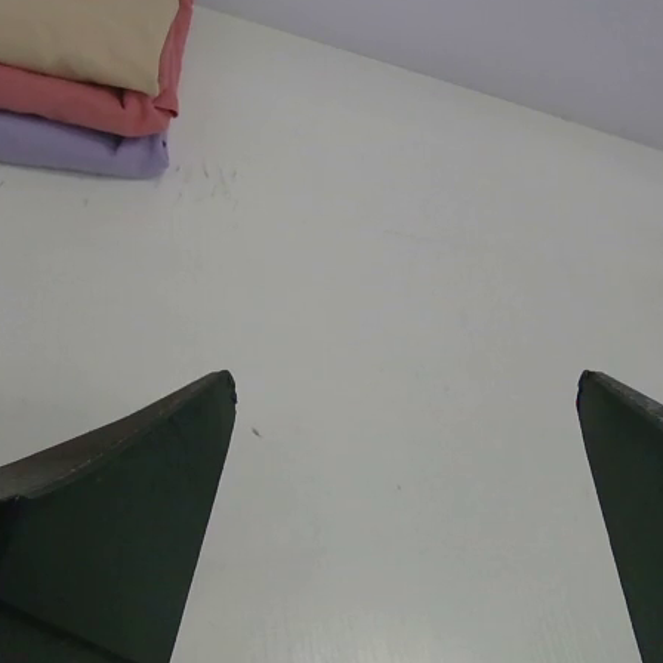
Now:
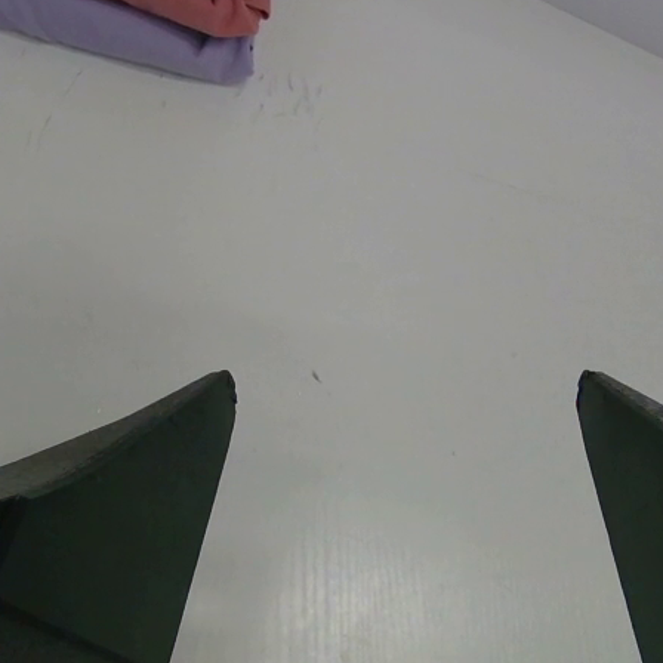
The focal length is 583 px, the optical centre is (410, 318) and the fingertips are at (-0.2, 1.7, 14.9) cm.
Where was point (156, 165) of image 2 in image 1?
[82, 256]
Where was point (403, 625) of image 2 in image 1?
[368, 661]
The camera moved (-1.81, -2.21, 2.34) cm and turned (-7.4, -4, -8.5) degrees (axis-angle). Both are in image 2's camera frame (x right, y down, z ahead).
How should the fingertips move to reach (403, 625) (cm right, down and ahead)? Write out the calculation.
Same point in image 1: (368, 661)
Lens distortion: small
Without the rotation = (368, 661) rotated by (7.4, 4, 8.5) degrees = (369, 559)
Disparity in y = 559 - 625 = -66 px
Pixels from centre = 559 - 318 = 241 px
Depth = (focal length * move down - pixels from centre * move ahead) / disparity = (583 * (-2.21) - 241 * 2.34) / (-66) = (-1288.43 - 563.94) / (-66) = -1852.37 / (-66) = 28.1 cm
Right of the camera ~ -0.3 cm
Down from the camera ~ 15.0 cm
From the fingertips = (right, down, depth) - fingertips = (-0.3, 15.0, 28.1) - (-0.2, 1.7, 14.9) = (-0.1, 13.3, 13.2) cm
Between the fingers? no
